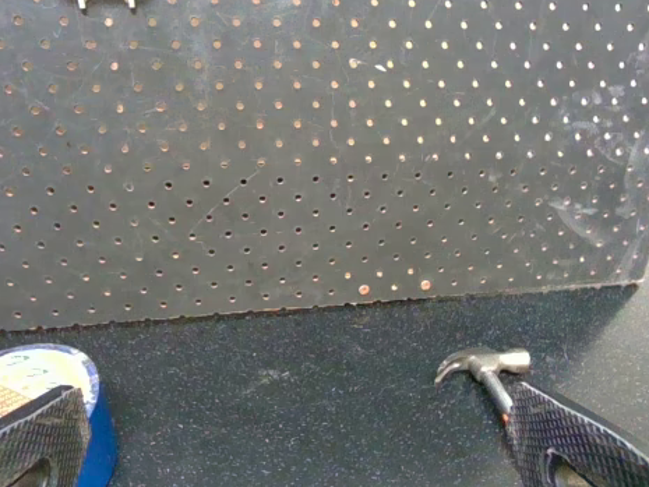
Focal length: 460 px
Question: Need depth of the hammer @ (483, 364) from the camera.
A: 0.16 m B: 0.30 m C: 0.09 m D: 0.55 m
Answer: B

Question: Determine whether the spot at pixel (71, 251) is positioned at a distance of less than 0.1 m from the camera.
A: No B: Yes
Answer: A

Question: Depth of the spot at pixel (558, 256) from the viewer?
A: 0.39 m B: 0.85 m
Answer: A

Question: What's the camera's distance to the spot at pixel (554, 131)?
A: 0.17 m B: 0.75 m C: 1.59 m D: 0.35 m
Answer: D

